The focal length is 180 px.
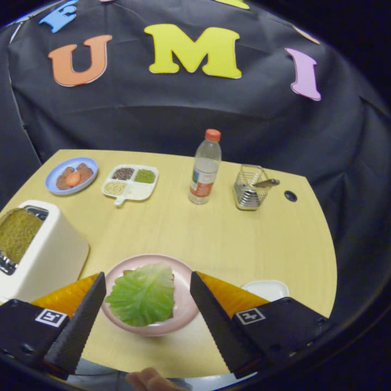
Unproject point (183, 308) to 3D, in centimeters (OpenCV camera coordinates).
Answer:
(-0.8, 24.8, 27.1)

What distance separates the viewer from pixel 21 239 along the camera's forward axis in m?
0.153

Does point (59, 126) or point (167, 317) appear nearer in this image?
point (167, 317)

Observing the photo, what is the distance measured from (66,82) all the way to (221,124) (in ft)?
2.359

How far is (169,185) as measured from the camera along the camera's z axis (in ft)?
1.802

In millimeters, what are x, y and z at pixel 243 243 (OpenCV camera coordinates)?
(126, 136, 421)

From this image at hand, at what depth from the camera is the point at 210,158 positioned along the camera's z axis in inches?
15.33

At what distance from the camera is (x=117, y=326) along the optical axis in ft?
0.667

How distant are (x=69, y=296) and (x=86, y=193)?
0.485 meters

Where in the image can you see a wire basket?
(248, 190)

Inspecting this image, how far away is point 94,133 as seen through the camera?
2.198 ft

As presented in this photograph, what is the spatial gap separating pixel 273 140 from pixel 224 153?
25.8 centimetres

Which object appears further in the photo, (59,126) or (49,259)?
(59,126)

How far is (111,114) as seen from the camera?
613 mm

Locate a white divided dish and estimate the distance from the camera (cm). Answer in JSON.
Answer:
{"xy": [130, 183], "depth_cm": 50.3}

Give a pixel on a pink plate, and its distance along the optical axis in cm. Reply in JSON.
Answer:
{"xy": [180, 317], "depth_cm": 25.3}

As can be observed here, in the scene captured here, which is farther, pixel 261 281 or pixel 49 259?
pixel 261 281

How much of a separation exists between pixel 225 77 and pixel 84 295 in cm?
76.7

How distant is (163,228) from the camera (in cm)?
42.6

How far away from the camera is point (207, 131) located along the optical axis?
35.3 centimetres

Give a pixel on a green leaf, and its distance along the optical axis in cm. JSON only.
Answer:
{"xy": [142, 296], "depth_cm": 26.1}

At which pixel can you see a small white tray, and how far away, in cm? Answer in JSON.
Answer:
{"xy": [268, 289], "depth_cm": 31.7}

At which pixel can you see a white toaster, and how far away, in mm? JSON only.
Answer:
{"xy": [46, 261], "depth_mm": 176}
